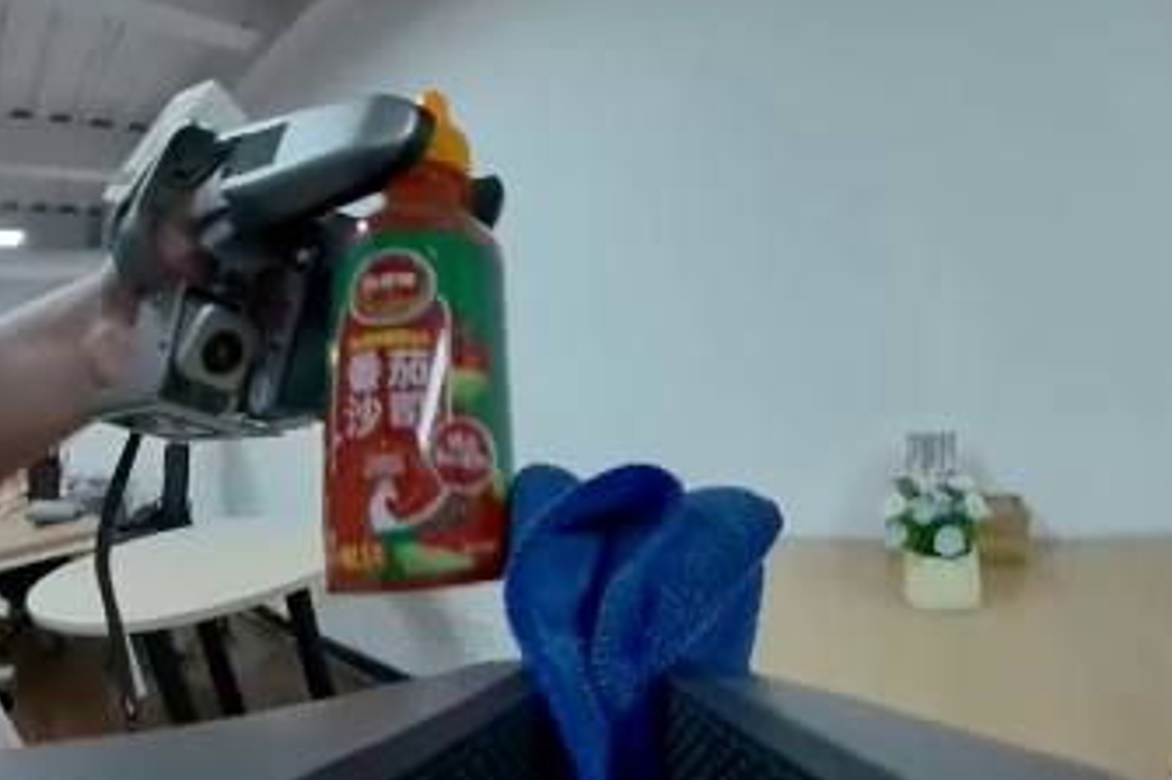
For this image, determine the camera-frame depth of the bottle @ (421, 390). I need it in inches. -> 5.0 in.
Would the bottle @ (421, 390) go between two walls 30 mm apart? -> No.
